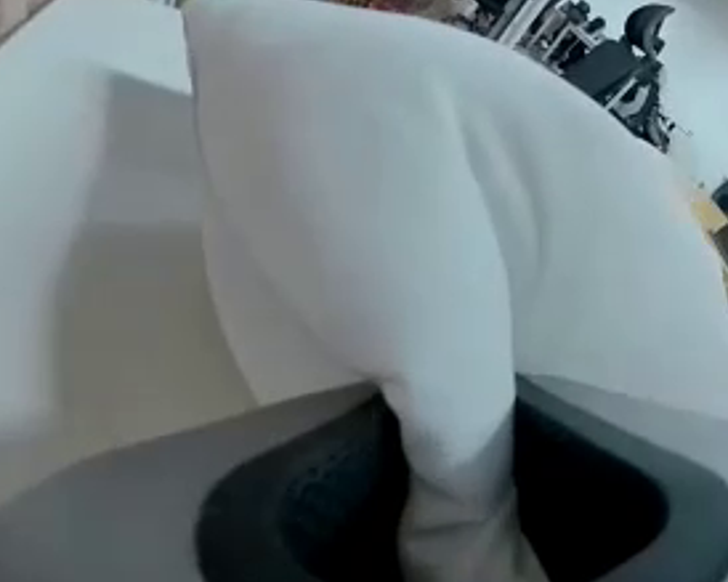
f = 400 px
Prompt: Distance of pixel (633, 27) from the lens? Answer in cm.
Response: 87.6 cm.

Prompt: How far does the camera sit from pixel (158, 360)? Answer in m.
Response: 0.237 m.

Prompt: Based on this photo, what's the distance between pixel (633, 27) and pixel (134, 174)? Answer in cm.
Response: 136.5 cm.

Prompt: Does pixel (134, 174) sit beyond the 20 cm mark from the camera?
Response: Yes.

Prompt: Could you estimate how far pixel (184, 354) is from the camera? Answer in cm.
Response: 24.6 cm.

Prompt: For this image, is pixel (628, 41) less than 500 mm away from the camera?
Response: No.

